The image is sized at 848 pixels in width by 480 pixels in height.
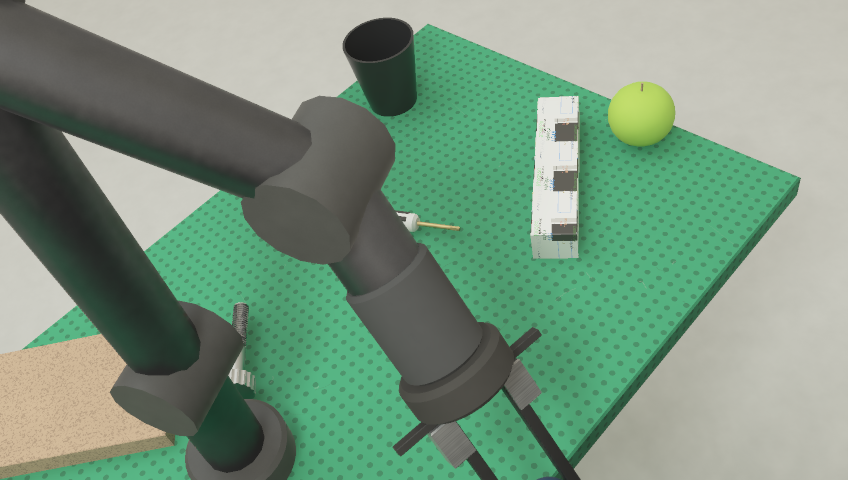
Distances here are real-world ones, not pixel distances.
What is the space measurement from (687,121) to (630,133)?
3.894ft

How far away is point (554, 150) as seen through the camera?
90.0 centimetres

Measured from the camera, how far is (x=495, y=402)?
0.76 m

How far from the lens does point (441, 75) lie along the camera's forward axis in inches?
42.26

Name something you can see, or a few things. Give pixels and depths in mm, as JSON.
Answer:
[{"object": "cup", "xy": [390, 74], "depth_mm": 980}]

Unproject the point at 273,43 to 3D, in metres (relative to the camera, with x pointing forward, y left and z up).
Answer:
(2.500, 0.441, 0.576)

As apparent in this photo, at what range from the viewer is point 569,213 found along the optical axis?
2.758 feet

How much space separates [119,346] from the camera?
581mm

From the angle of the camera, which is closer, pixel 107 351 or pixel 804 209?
pixel 107 351

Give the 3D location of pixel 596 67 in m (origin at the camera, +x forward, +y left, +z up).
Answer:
(2.184, -0.442, 0.442)

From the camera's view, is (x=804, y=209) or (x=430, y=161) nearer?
(x=430, y=161)

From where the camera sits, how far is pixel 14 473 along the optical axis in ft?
2.61

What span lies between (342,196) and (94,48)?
15.1cm

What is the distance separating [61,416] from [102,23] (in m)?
2.22

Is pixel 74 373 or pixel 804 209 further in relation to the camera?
pixel 804 209

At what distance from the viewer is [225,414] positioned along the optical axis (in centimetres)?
67.2

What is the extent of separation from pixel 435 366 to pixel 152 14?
248.2cm

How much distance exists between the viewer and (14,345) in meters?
1.92
